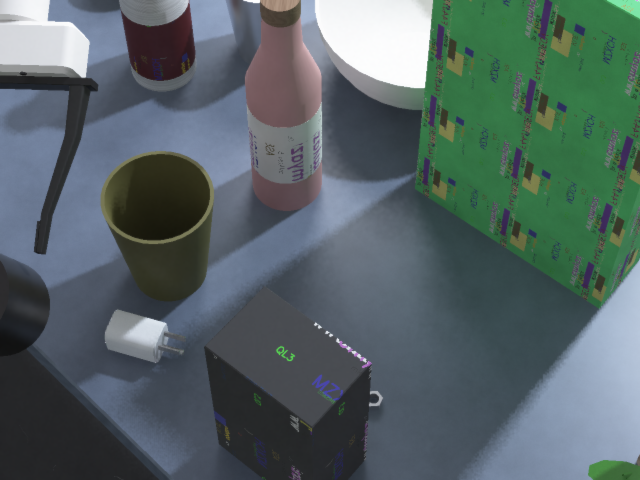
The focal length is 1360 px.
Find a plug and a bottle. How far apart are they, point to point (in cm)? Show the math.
Plug: pixel (140, 336), depth ≈ 106.2 cm
Bottle: pixel (284, 111), depth ≈ 104.9 cm
Gap in the image plane ≈ 20.8 cm
Depth gap = 106.2 - 104.9 = 1.3 cm
Total distance = √(gap in the image plane² + depth gap²) = √(20.8² + 1.3²) = 20.8 cm
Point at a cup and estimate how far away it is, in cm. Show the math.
Pixel: (161, 212)
Opposite edges: (119, 246), (213, 200)
Size in the image = √((213 - 119)² + (246 - 200)²) = 105 px
Actual size ≈ 8.0 cm
Distance = focal length · actual size / size in the image = 1360 · 8.0 / 105 = 103.6 cm
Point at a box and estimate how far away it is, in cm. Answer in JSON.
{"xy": [288, 393], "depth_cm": 89.3}
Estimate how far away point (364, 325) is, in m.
1.100
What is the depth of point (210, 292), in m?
1.118
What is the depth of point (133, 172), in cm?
106.9
